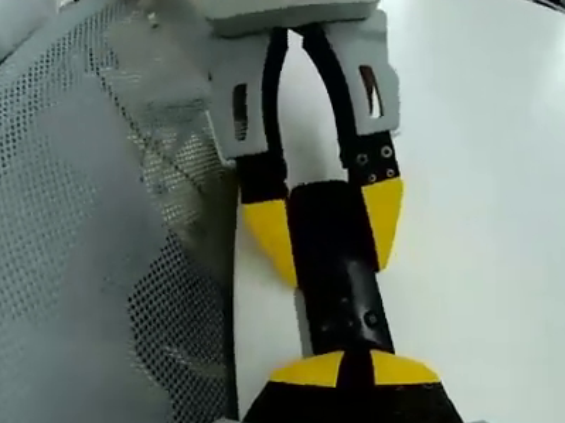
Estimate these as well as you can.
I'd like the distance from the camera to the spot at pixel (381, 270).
6.1 inches
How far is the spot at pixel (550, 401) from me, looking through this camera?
3.5 inches
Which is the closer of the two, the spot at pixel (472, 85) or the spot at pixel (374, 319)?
the spot at pixel (374, 319)
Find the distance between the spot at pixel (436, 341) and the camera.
5.1 inches
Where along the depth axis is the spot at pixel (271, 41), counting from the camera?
4.9 inches
